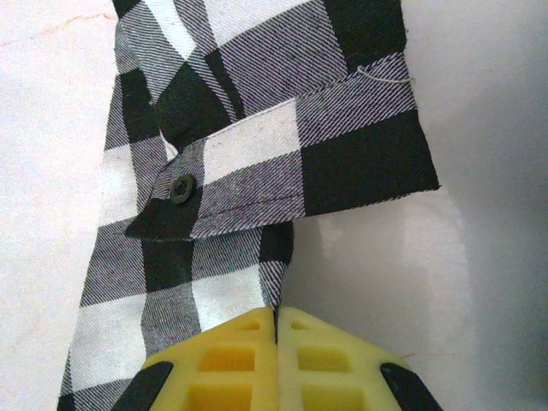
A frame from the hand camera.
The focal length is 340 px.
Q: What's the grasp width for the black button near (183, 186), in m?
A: About 0.014 meters, judging by the image.
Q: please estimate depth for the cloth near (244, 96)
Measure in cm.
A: Roughly 13.6 centimeters from the viewpoint.
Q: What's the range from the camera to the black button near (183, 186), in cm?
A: Somewhere near 13.9 centimeters.
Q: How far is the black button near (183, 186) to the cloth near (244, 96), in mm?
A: They're about 44 millimeters apart.
